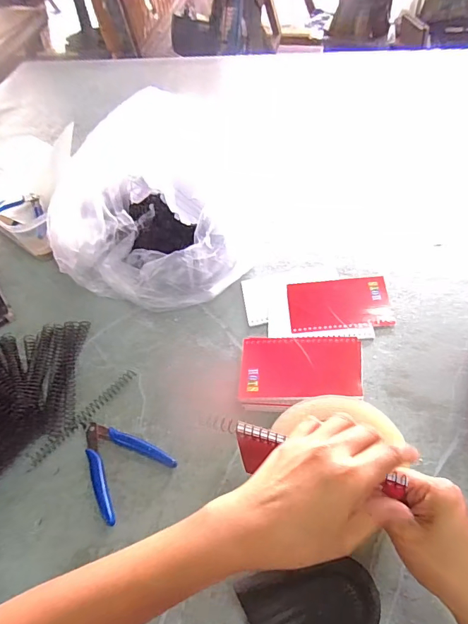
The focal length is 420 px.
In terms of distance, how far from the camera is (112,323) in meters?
0.586

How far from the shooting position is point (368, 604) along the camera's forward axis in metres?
0.293

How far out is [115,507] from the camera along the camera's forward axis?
1.340ft

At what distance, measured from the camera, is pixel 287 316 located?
0.537 meters

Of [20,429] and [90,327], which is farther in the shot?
[90,327]

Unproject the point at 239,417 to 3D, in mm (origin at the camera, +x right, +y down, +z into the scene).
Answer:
(7, 122, 457)

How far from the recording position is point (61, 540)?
0.405m

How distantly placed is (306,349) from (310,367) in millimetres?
23

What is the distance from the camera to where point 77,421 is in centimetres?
48.6

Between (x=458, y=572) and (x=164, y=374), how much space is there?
0.374 meters

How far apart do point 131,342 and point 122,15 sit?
204.4 centimetres

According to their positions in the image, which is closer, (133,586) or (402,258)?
(133,586)

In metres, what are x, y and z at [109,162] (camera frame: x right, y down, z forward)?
(-0.164, -0.192, 0.617)

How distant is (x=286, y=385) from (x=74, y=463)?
0.248 m

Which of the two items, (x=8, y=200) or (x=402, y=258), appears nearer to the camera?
(x=402, y=258)

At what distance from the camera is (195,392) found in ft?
1.603

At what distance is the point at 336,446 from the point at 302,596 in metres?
0.172

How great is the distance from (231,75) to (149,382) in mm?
989

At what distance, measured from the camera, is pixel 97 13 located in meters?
2.270

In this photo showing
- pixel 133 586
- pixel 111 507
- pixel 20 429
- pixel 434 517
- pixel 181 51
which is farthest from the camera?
pixel 181 51

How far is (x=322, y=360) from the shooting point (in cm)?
45.0

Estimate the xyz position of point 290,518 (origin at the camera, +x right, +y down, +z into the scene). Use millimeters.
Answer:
(31, 115, 213)

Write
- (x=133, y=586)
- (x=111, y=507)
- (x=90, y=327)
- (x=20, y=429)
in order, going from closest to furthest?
(x=133, y=586)
(x=111, y=507)
(x=20, y=429)
(x=90, y=327)
